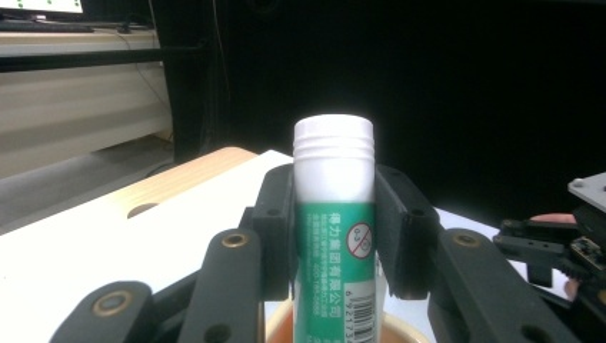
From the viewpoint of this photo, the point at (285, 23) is 101.0 cm away.
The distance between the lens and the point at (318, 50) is 93.9 cm.
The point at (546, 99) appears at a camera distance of 60.0 cm.
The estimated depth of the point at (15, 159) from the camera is 117.7 cm.
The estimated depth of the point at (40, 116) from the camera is 120.3 cm.
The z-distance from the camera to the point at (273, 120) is 116.2 cm.
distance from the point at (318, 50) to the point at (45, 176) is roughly 154.0 cm
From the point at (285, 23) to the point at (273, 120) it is 33.6 cm.
